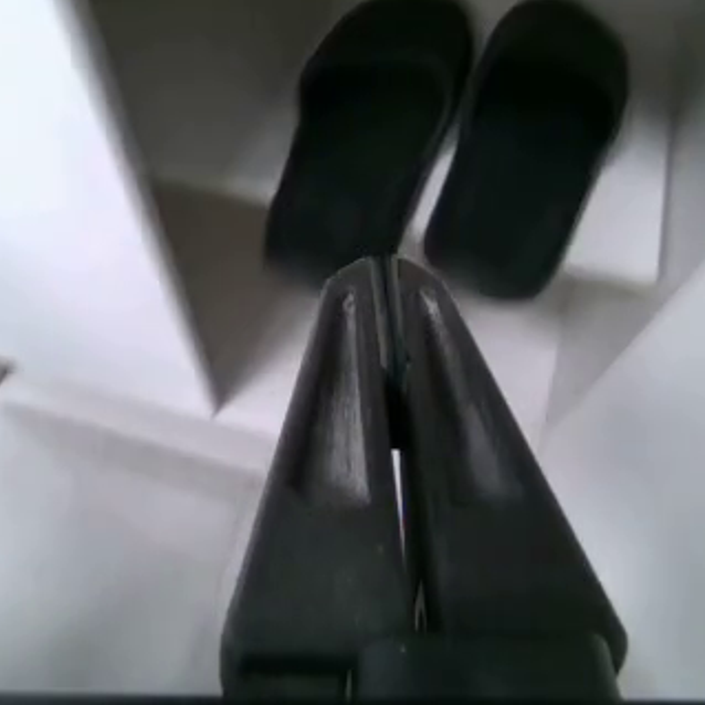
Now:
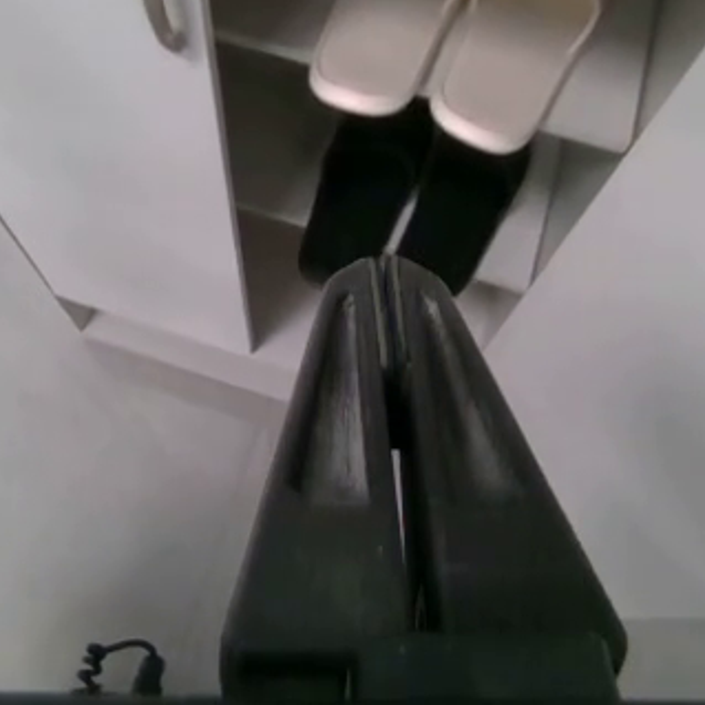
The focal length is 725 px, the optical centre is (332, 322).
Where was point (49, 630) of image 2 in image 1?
out of view
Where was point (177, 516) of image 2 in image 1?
[116, 640]
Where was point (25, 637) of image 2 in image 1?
out of view
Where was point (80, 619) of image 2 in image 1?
out of view
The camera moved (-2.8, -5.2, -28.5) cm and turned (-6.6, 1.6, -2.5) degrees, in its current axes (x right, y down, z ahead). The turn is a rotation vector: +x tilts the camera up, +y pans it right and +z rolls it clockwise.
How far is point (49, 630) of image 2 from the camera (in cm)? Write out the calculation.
Same point in image 1: out of view, so can't triangulate
Depth by eye ≈ 97.7 cm
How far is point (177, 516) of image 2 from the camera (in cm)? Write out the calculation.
Same point in image 1: (116, 640)
Lens distortion: small
Corrected for the turn = (116, 640) rotated by (6.6, -1.6, 2.5) degrees = (92, 537)
Disparity in x = 92 - 177 = -85 px
Pixels from centre = 92 - 332 = -240 px
Depth = (focal length × move right - pixels from centre × move ahead) / disparity = (725 × (-2.8) - (-240) × (-28.5)) / (-85) = (-2030 - 6840) / (-85) = -8870 / (-85) = 104.4 cm
